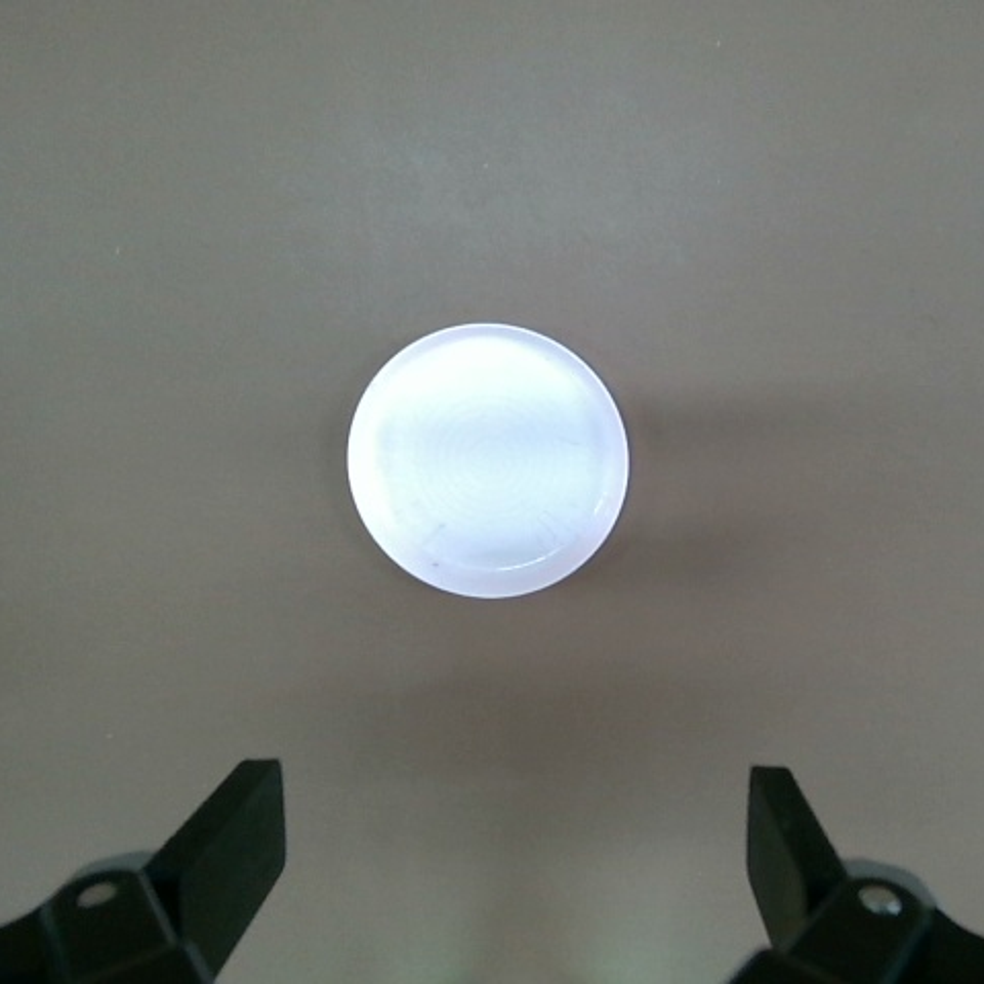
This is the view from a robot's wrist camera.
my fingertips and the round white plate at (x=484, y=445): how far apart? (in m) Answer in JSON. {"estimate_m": 0.385}
